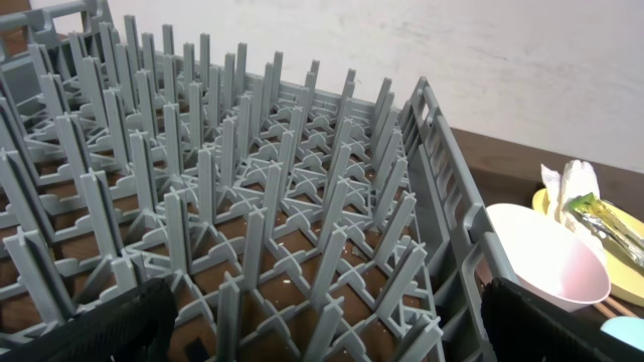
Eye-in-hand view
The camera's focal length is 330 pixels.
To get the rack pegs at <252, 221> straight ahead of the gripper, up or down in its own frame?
down
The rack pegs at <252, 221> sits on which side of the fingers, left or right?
left
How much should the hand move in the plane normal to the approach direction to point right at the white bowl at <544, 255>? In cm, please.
right 23.1 cm, down 14.7 cm
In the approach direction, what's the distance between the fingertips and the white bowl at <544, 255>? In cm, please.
around 20.0 cm
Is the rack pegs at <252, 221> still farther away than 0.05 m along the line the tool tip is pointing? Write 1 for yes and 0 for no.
1
